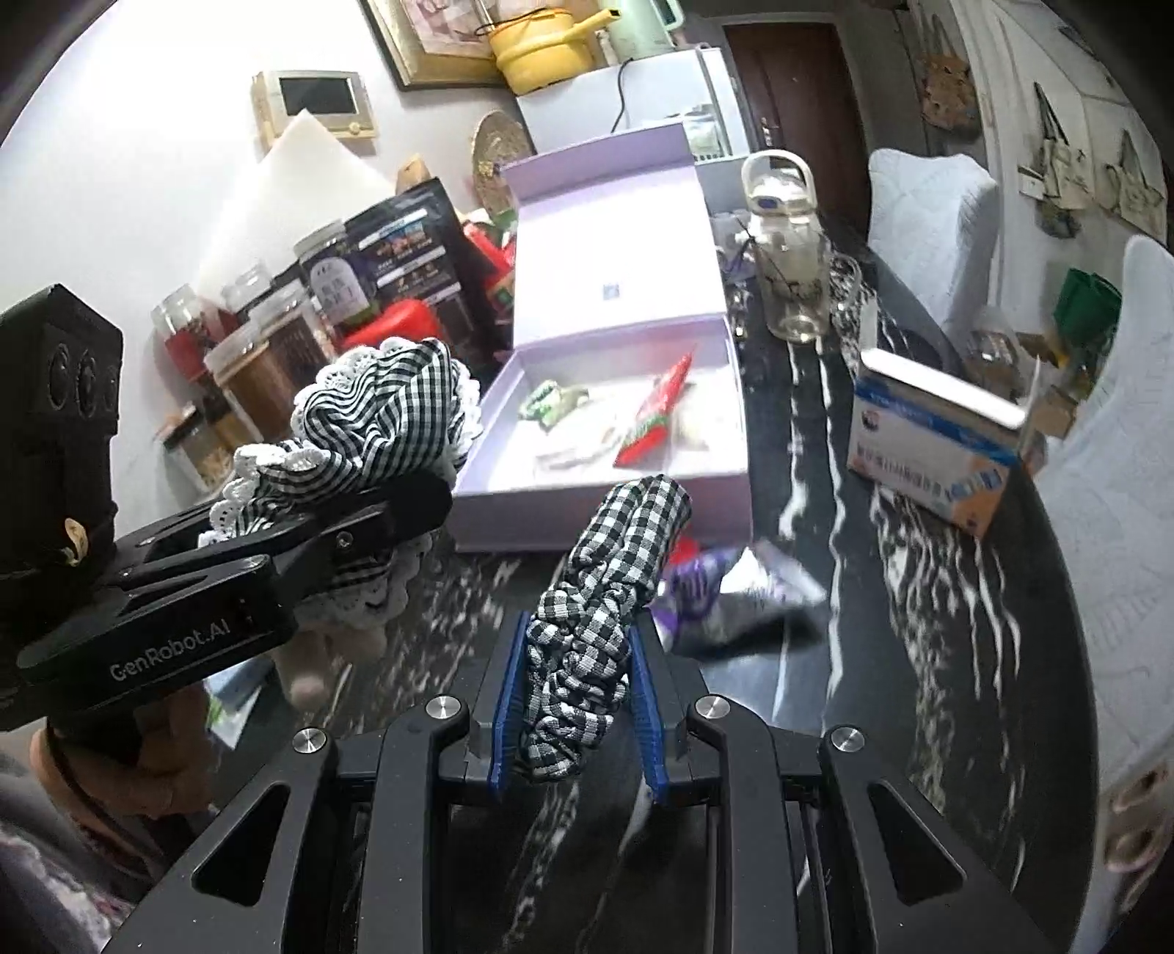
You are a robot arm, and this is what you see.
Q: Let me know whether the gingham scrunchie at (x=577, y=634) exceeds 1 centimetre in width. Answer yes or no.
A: Yes.
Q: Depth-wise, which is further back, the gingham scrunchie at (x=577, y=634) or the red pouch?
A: The red pouch.
